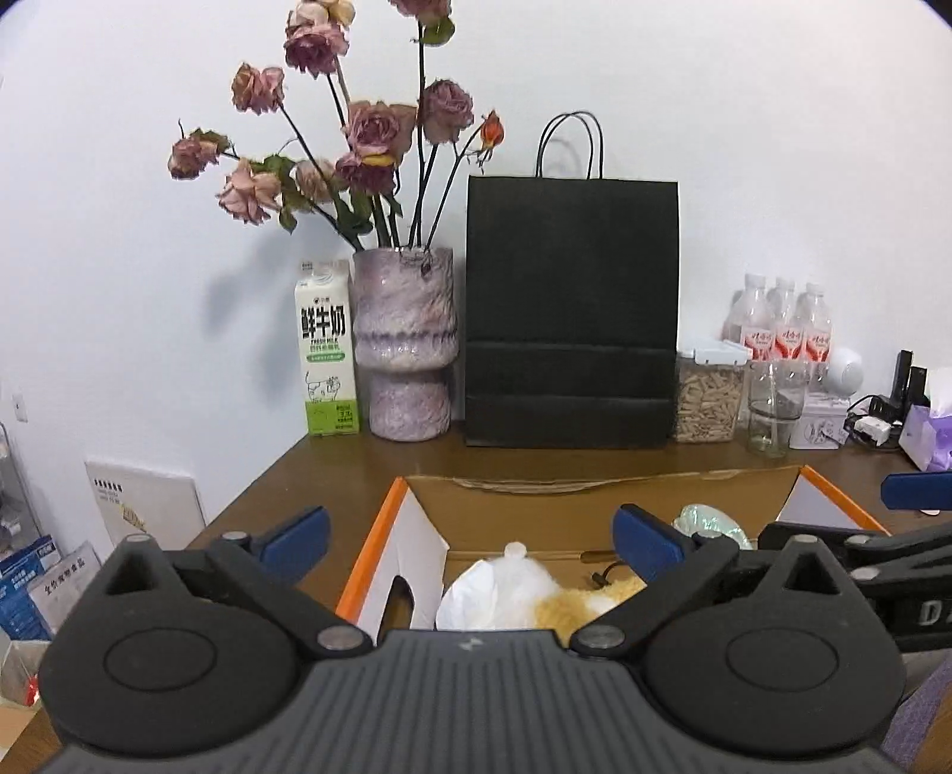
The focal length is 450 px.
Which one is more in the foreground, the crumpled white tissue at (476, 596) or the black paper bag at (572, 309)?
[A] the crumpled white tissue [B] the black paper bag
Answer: [A]
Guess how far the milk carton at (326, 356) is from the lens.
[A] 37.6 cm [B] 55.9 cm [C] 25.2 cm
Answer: [B]
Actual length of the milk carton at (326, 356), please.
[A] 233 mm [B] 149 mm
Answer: [A]
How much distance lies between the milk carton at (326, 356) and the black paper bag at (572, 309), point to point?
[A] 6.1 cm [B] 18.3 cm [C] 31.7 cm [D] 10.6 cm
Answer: [C]
